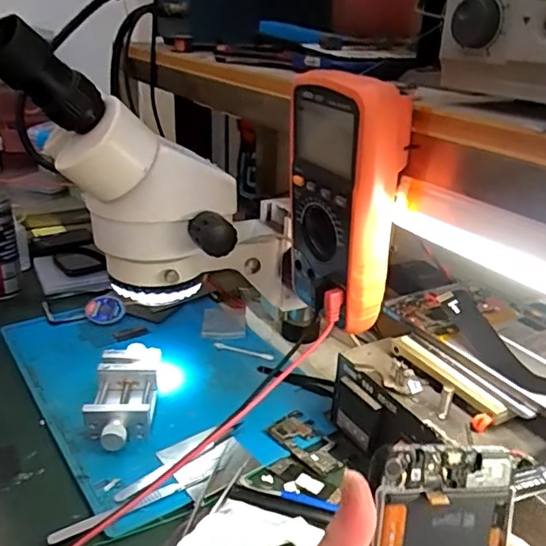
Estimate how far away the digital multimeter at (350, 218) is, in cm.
40.5
